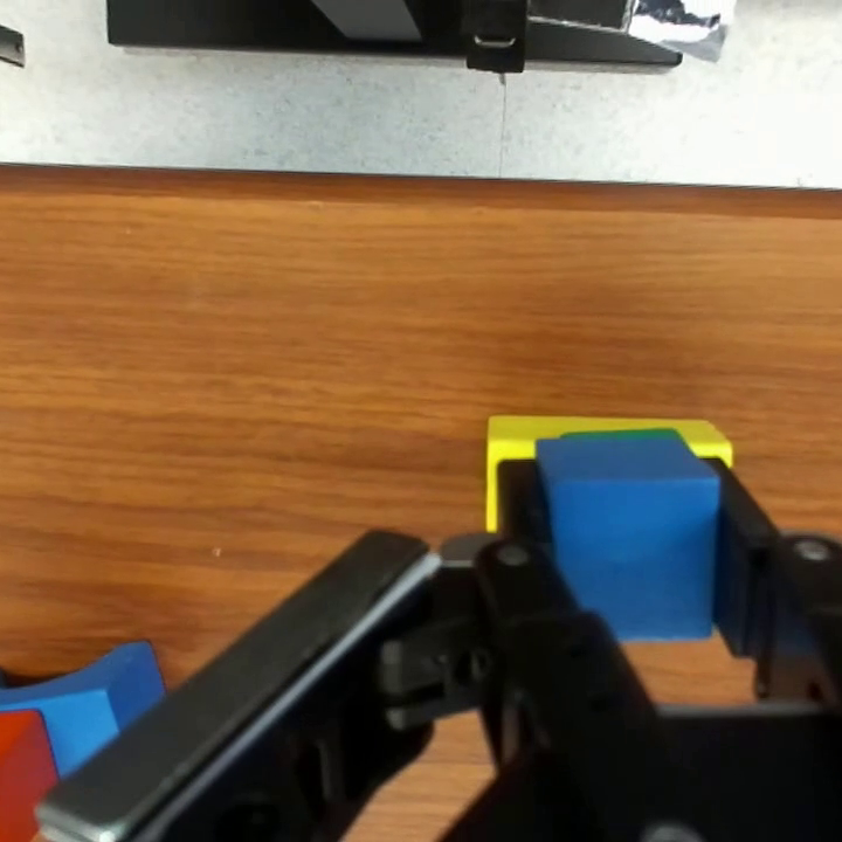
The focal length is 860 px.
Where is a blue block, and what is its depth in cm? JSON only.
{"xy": [630, 487], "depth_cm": 14.6}
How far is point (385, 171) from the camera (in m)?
0.953
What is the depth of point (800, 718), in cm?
9.6
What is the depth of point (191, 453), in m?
0.250
